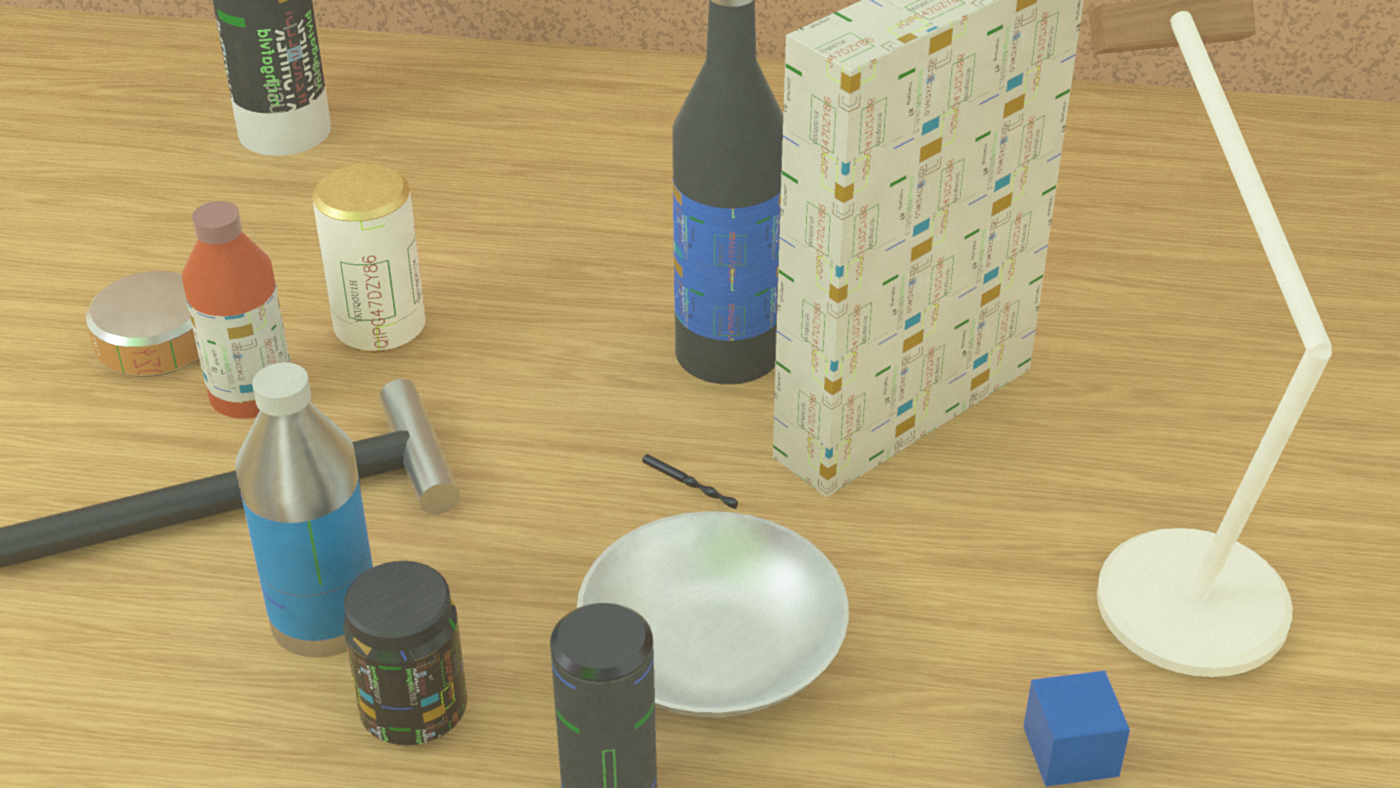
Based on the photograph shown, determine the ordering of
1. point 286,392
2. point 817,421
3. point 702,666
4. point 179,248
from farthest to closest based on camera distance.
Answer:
point 179,248, point 817,421, point 702,666, point 286,392

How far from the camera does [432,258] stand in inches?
56.90

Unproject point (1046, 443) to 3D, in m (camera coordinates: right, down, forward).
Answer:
(0.234, 0.033, 1.287)

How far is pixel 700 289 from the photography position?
128.5cm

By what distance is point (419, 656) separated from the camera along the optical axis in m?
1.042

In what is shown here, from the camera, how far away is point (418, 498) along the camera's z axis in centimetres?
122.5

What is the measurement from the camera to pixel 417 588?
3.461 feet

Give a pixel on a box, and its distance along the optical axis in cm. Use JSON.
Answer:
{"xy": [912, 218], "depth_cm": 114.9}

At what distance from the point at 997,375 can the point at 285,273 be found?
0.534 meters

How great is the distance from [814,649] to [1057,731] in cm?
15.5

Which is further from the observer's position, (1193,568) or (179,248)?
(179,248)

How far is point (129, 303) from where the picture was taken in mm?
1347

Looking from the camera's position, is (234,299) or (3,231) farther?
(3,231)

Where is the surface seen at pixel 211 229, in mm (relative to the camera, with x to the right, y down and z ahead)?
(-312, -105, 1221)

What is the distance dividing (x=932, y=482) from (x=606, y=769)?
0.351 meters

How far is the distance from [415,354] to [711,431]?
0.226 m

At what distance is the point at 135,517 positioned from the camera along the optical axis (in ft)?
3.956

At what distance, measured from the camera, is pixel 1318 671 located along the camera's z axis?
3.721 feet
